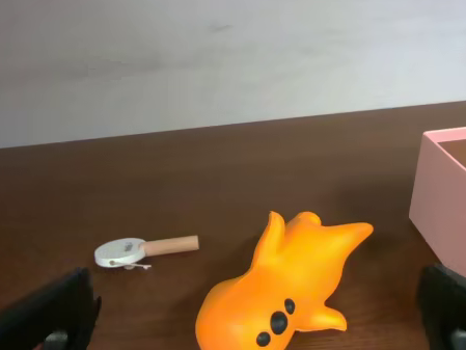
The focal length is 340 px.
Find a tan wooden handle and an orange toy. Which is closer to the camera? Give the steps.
Tan wooden handle: at (182, 244), depth ~ 34.1 cm
Orange toy: at (263, 304), depth ~ 21.4 cm
Depths: 21.4 < 34.1
Answer: orange toy
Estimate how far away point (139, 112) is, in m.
0.604
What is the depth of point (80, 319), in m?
0.088
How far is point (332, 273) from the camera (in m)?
0.261
